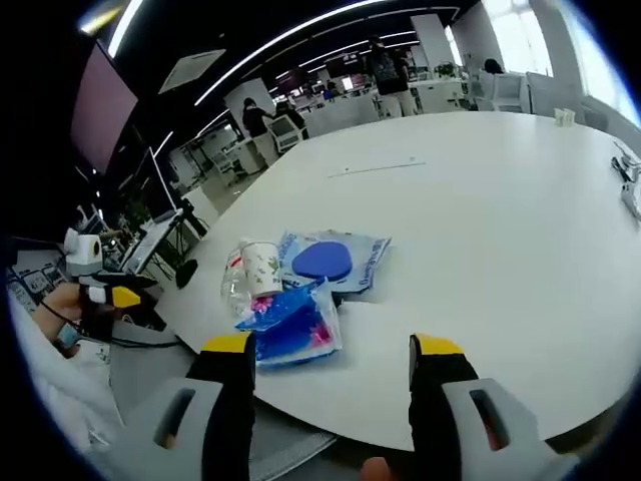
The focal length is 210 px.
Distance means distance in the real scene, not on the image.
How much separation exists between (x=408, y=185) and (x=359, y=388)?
1.326ft

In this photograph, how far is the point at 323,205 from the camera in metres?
0.506

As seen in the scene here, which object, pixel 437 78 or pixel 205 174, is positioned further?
pixel 205 174

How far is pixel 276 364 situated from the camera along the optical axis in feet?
0.774

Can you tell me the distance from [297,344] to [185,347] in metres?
0.300

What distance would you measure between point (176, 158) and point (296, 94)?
133.99 inches

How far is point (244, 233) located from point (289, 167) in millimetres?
426

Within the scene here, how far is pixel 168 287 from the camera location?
0.547 m

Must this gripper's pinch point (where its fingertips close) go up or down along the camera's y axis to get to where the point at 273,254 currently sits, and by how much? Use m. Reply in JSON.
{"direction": "up", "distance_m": 0.040}

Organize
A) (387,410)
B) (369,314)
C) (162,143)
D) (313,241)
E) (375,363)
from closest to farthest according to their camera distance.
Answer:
1. (387,410)
2. (375,363)
3. (369,314)
4. (313,241)
5. (162,143)

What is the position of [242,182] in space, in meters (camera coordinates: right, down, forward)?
(-1.780, -1.252, 3.917)

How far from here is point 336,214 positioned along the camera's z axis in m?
0.454

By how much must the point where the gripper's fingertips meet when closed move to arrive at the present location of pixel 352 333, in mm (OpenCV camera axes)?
(16, 57, 122)

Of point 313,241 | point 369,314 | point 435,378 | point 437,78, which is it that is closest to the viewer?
point 435,378

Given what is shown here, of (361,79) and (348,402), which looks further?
(361,79)

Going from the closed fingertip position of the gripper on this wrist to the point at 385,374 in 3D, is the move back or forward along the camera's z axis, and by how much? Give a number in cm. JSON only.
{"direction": "forward", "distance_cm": 6.9}

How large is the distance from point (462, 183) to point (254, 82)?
19.380 feet

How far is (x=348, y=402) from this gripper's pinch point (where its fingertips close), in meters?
0.133

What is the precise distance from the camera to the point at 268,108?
4.485m

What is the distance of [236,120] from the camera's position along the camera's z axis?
14.382 ft

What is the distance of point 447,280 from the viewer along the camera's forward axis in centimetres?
24.8

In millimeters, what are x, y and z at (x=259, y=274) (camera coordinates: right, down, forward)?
(-107, 45, 307)

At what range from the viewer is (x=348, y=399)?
0.188 metres

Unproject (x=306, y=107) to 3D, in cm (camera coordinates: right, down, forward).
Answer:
(-40.7, -240.0, 313.4)

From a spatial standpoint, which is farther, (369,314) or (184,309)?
(184,309)

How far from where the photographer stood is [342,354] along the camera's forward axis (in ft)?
0.767

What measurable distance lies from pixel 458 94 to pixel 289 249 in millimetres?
3233
